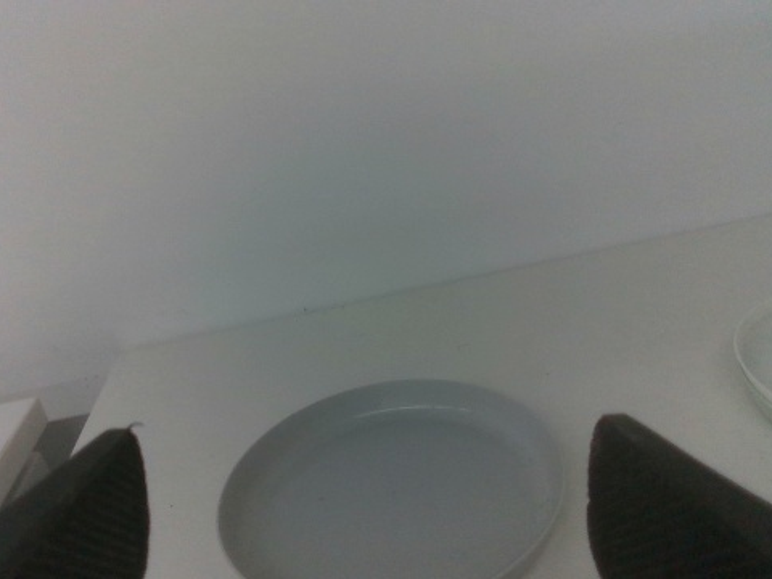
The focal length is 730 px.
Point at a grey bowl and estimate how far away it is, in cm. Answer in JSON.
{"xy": [391, 481], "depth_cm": 41.9}
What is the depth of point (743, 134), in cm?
62.4
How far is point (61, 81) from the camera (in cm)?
56.6
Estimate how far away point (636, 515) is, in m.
0.103
